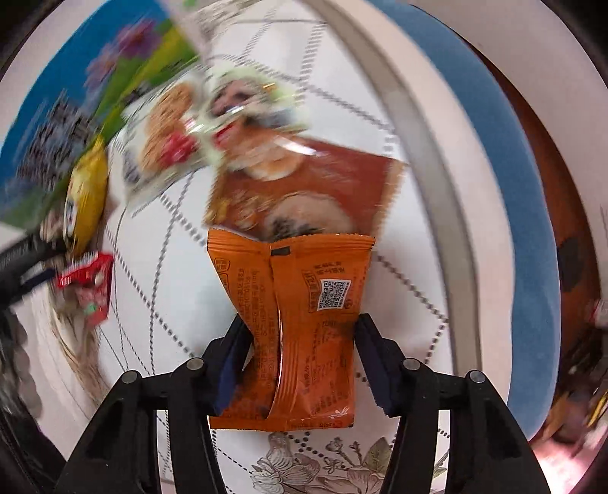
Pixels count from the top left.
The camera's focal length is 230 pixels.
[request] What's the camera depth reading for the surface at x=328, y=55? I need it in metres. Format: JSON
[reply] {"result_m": 0.105}
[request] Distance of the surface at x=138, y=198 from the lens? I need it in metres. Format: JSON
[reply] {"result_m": 0.123}
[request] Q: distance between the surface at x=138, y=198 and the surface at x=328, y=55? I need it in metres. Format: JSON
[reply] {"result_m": 0.152}
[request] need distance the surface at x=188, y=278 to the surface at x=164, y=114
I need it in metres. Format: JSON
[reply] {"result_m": 0.124}
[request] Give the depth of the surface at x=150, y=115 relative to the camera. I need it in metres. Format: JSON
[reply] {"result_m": 0.131}
